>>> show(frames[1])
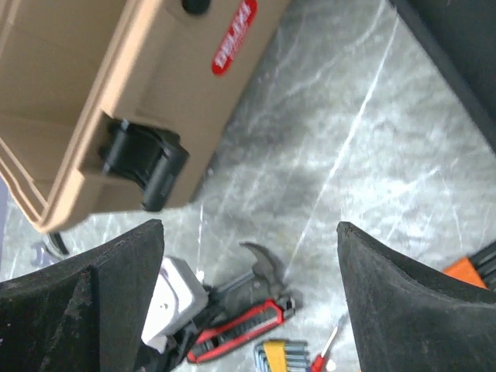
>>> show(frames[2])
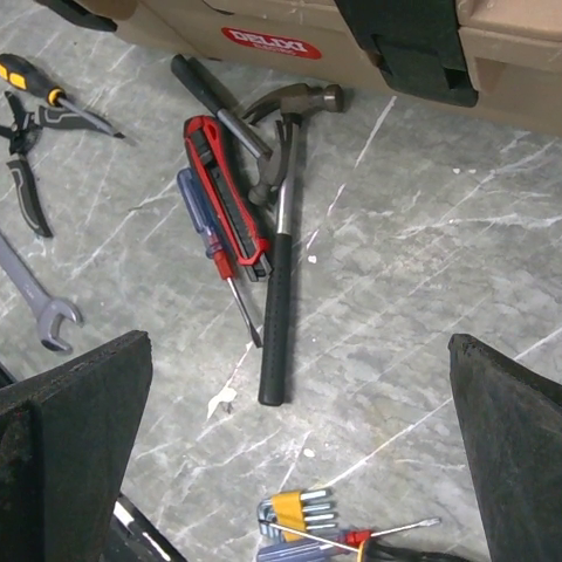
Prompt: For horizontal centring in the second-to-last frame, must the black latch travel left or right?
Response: right

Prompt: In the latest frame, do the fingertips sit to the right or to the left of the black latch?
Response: left

